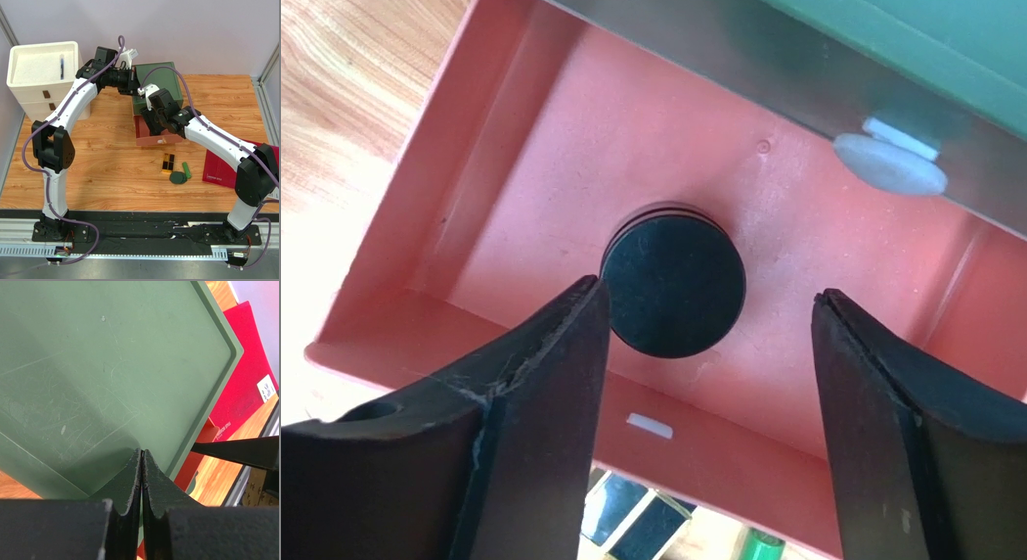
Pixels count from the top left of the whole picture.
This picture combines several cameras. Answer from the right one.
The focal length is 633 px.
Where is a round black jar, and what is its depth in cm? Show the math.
Position in the image: (672, 280)
Edge pixels: (658, 209), (691, 355)
Size in pixels = √((691 - 658)² + (355 - 209)²) = 150 px
True size ≈ 4.9 cm
Distance = focal length × true size / size in pixels = 633 × 4.9 / 150 = 20.7 cm
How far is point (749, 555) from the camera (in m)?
0.304
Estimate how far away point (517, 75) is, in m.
0.238
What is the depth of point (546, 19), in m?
0.237
